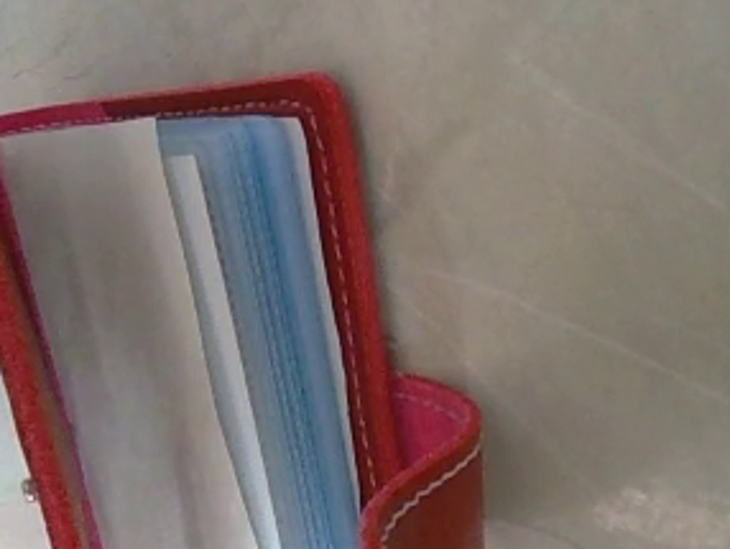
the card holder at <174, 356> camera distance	0.139 m
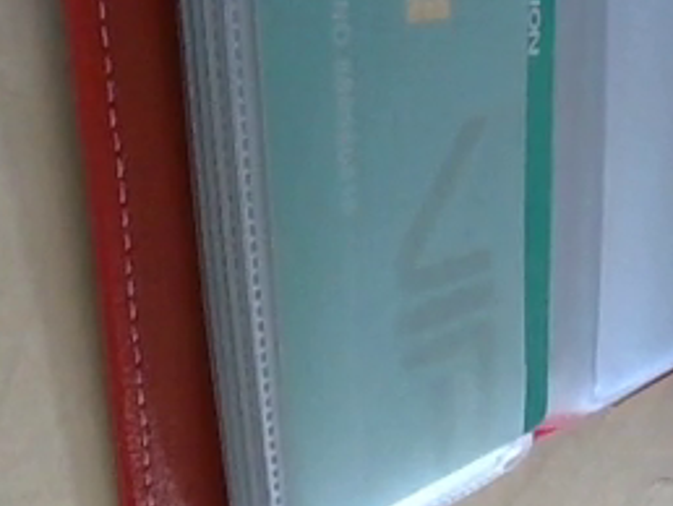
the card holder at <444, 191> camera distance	0.145 m
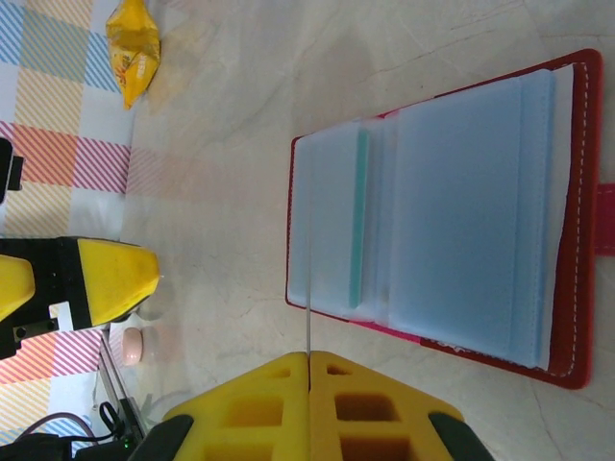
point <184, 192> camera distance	0.404 m
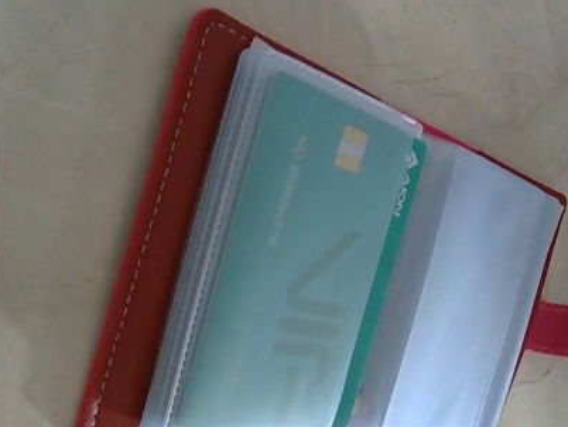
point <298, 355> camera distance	0.140 m
